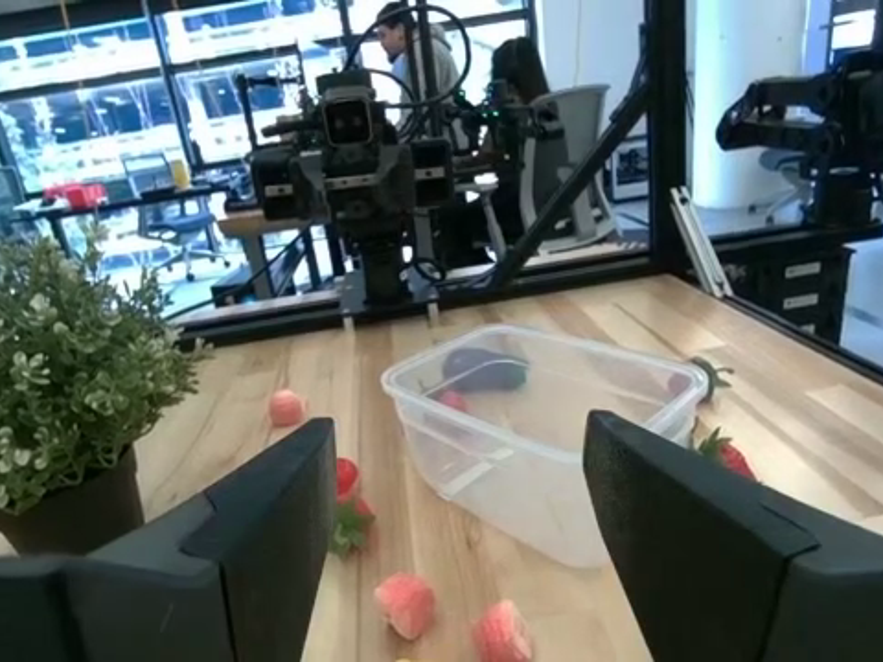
- Robot self-check: advance 11 in in gripper direction; still short of the strawberry seen at 405,598? Format: JSON
- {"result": false}
- What side-to-side motion aligns the claw with the strawberry seen at 405,598, in inches? Format: JSON Positive means left.
- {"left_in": 0.3}
- tell me up or down in the wrist image to point at the strawberry seen at 405,598
Format: JSON
- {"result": "down"}
